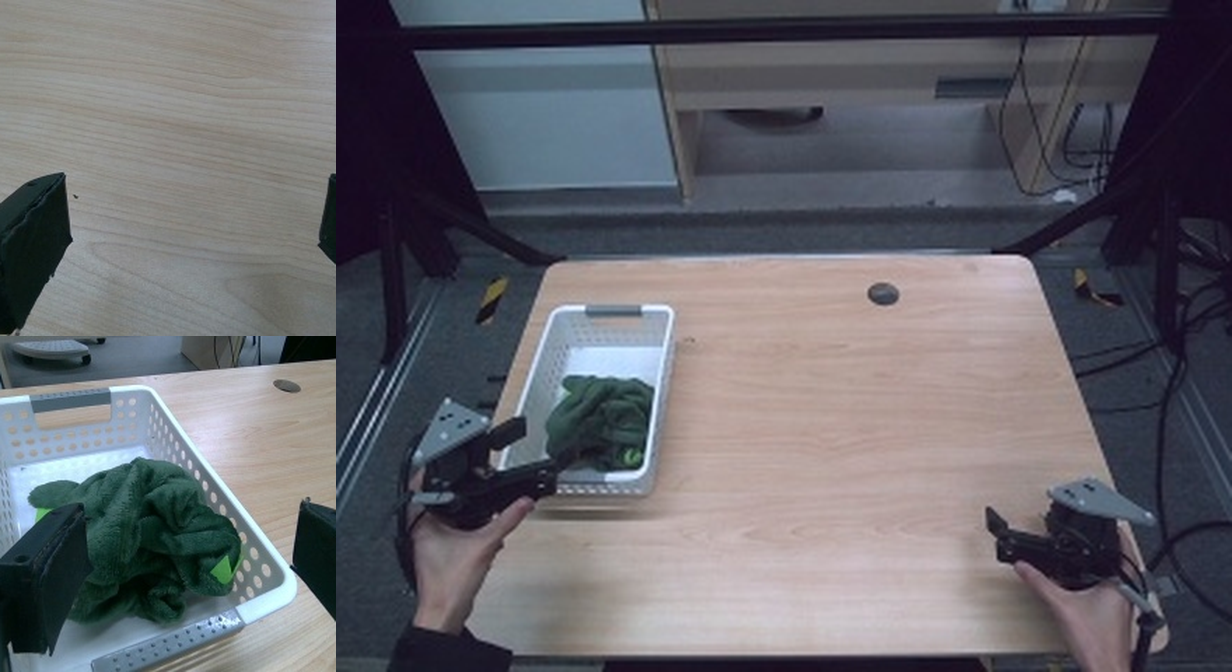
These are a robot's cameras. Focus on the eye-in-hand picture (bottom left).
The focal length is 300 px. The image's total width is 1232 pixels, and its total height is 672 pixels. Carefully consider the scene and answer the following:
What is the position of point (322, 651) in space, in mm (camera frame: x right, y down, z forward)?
(117, 112, 231)

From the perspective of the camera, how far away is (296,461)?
0.39 m

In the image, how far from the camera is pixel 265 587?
0.674 feet

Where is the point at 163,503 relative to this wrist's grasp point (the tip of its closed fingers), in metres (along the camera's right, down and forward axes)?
(-0.010, -0.008, 0.090)

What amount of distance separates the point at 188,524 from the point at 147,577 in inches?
2.02

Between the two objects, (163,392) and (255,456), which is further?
(163,392)

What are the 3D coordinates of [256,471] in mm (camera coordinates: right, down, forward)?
(107, -40, 370)

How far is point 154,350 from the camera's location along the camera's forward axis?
2052 mm

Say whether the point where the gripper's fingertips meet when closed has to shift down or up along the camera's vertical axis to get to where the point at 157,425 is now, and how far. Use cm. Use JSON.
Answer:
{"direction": "up", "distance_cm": 9.1}

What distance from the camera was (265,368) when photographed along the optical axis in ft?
1.92

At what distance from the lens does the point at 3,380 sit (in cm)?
126.6

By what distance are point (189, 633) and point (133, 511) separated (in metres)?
0.07

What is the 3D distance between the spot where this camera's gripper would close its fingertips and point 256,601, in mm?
86

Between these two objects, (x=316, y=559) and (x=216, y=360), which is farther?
(x=216, y=360)

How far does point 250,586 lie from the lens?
222 millimetres

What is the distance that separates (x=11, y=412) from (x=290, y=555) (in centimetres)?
29.8

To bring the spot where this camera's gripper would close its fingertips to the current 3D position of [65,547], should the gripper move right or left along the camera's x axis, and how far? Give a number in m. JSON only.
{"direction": "left", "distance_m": 0.034}

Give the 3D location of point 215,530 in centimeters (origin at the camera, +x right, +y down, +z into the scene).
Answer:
(3.4, 1.9, 22.3)

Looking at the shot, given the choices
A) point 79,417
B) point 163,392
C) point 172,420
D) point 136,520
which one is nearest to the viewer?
point 136,520

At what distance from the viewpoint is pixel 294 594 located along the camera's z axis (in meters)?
0.18

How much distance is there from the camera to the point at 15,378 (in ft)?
5.29

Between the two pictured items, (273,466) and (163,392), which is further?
(163,392)

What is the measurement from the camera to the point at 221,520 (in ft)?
0.73

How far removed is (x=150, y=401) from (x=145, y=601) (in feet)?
0.68

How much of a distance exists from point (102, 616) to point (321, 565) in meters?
0.16

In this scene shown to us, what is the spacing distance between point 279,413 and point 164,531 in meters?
0.35

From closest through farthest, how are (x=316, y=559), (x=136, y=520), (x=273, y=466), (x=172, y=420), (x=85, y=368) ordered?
(x=316, y=559) → (x=136, y=520) → (x=172, y=420) → (x=273, y=466) → (x=85, y=368)
